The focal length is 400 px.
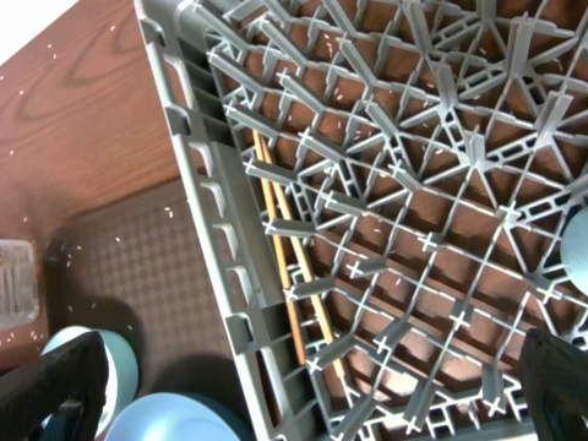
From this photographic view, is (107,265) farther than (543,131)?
Yes

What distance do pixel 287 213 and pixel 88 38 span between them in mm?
407

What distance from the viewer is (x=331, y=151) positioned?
365 mm

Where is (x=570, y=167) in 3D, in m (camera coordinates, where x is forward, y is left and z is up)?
(0.286, -0.209, 0.040)

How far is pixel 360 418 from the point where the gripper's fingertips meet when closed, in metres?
0.272

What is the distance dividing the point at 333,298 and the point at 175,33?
30.3cm

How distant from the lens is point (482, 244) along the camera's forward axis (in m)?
0.313

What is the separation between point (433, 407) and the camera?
1.036 feet

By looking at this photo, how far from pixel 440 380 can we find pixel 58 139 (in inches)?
22.44

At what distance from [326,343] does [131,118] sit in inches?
14.47

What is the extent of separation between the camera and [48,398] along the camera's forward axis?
75 mm

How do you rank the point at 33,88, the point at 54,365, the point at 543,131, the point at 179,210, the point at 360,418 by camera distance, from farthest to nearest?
the point at 33,88 > the point at 179,210 > the point at 360,418 > the point at 543,131 > the point at 54,365

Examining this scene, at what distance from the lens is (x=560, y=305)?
0.283m

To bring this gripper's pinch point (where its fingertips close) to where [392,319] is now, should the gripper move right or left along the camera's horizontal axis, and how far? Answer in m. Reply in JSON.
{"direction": "right", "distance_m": 0.081}

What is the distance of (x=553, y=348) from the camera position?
8.0 centimetres

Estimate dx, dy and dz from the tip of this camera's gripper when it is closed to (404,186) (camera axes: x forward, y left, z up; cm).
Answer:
(23.6, -8.8, 6.3)

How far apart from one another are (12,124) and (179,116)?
418 millimetres

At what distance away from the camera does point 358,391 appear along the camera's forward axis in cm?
35.1

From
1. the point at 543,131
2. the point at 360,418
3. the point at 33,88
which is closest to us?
the point at 543,131

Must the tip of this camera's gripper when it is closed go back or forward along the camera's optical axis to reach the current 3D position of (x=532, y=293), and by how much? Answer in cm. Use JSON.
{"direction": "forward", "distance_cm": 19.5}

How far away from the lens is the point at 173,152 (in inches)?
18.78

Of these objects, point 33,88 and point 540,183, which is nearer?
point 540,183

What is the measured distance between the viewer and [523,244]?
0.298 metres

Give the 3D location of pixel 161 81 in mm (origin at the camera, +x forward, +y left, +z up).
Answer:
(356, 116, 123)

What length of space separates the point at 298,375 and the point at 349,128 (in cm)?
22.8

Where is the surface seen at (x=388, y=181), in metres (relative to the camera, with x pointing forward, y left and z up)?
(0.348, -0.085, 0.034)

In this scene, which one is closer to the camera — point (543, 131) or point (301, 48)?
point (543, 131)
